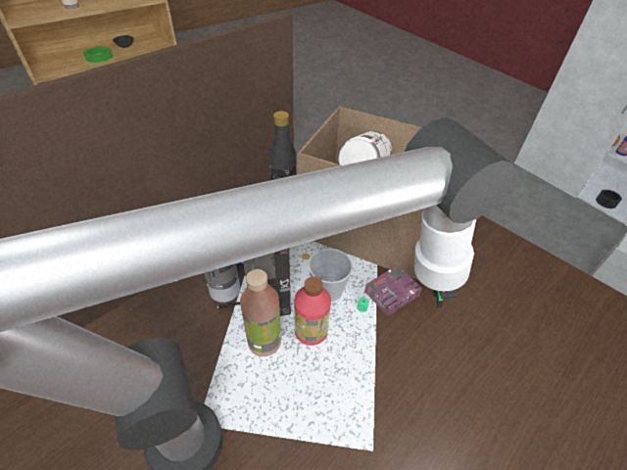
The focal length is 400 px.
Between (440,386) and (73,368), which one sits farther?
(440,386)

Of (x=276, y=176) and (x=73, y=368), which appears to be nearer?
(x=73, y=368)

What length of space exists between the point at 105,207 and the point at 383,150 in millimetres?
702

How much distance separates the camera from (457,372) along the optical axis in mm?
678

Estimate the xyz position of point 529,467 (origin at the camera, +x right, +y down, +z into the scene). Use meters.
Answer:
(0.317, 0.342, 0.580)

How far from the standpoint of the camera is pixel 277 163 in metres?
0.855

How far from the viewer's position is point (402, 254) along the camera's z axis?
2.574 feet

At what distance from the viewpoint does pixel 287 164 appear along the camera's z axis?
2.821 feet

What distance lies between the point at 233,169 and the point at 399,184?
951 millimetres

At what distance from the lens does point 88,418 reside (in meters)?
0.609

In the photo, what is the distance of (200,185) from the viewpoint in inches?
46.54

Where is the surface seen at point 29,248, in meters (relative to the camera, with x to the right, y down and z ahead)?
(-0.186, 0.009, 0.259)

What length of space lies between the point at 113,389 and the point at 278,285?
0.338 m

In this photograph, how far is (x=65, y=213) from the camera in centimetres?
92.9

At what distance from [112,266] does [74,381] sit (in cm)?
13.0

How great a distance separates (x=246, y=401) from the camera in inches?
24.93

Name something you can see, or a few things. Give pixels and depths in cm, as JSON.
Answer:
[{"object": "bottle", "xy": [312, 312], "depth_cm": 63.2}, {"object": "jar", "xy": [364, 148], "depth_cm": 74.3}, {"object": "box", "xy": [393, 290], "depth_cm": 76.0}]
